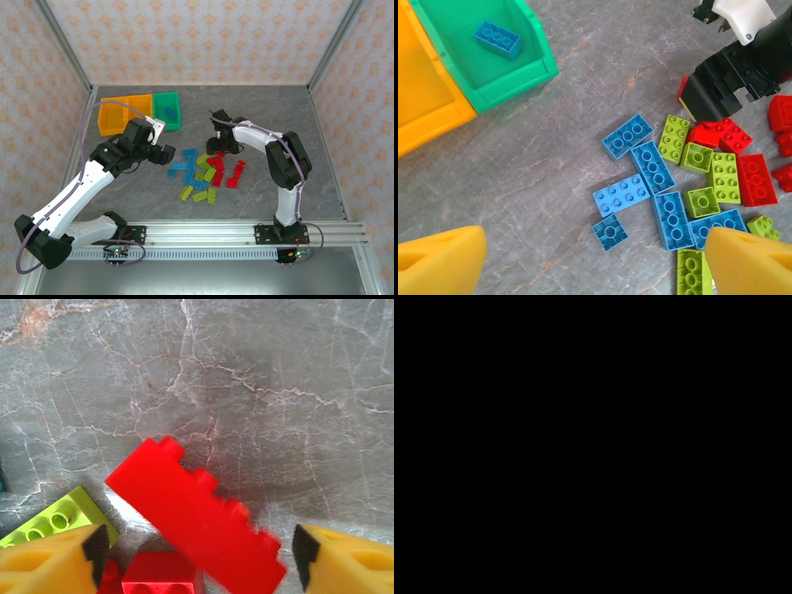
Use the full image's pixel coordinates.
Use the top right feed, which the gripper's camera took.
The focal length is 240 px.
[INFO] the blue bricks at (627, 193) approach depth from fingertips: 17 cm
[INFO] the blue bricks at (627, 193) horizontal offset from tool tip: right 4 cm
